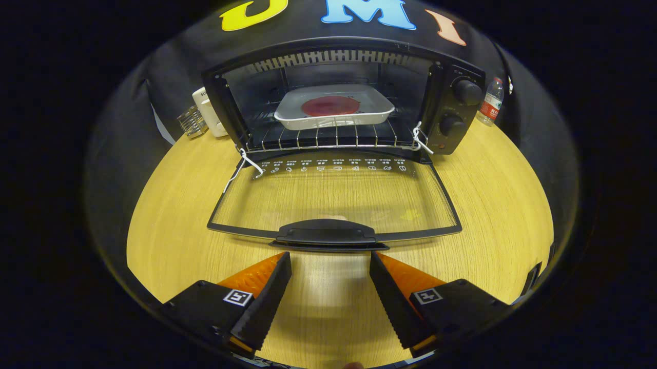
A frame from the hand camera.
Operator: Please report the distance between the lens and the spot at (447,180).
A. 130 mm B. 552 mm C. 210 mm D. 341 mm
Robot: C
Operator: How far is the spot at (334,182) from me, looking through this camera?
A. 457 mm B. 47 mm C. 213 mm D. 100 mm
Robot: C
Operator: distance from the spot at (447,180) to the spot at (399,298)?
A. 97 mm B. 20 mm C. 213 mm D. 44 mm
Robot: C
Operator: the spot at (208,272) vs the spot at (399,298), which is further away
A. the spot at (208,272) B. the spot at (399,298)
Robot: A
